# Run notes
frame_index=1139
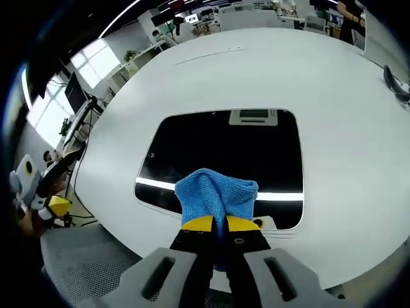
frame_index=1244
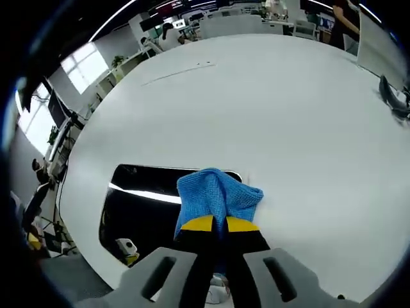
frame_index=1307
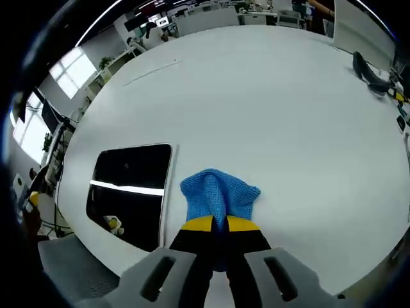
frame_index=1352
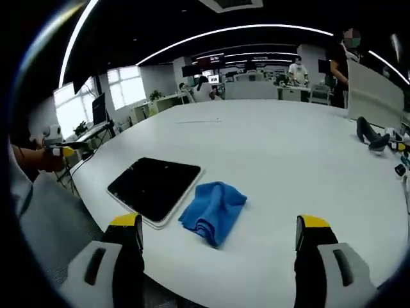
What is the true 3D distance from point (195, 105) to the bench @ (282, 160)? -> 875 millimetres.
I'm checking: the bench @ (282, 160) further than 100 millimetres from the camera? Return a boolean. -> True
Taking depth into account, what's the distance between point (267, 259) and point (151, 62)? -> 6408 millimetres.
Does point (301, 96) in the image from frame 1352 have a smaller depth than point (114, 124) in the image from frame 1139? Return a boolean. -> False
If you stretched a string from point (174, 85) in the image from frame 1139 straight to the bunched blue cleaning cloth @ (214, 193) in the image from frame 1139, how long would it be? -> 322 millimetres.
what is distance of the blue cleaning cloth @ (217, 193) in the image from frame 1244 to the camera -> 108 millimetres.
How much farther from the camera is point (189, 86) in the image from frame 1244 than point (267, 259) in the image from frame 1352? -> 167 millimetres.
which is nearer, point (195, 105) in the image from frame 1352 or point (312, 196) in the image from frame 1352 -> Point (312, 196) in the image from frame 1352.
